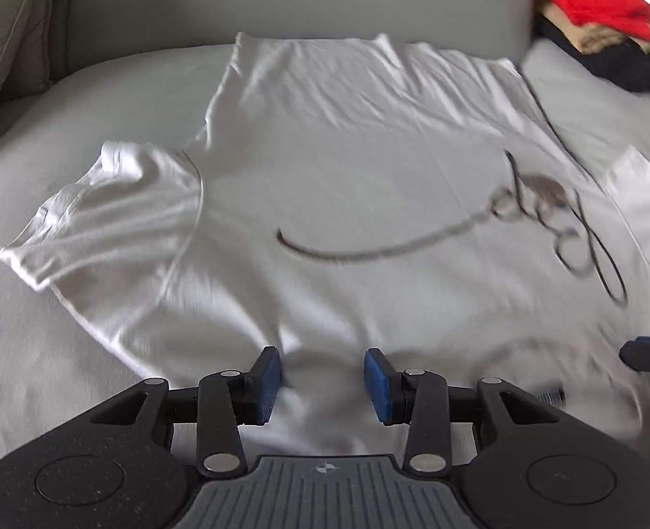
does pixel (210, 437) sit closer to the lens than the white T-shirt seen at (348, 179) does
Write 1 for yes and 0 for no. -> 1
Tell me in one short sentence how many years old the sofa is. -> I can't tell the sofa's age from the photo.
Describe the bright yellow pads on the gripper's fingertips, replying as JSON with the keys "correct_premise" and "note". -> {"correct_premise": false, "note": "The pads on the gripper's fingertips are blue, not yellow."}
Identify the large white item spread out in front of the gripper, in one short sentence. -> It is a T-shirt.
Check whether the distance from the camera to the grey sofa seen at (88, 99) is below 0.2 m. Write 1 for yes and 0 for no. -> 0
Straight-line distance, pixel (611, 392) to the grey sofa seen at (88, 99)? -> 0.612 m
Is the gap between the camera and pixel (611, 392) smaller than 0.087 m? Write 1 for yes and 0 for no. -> 0
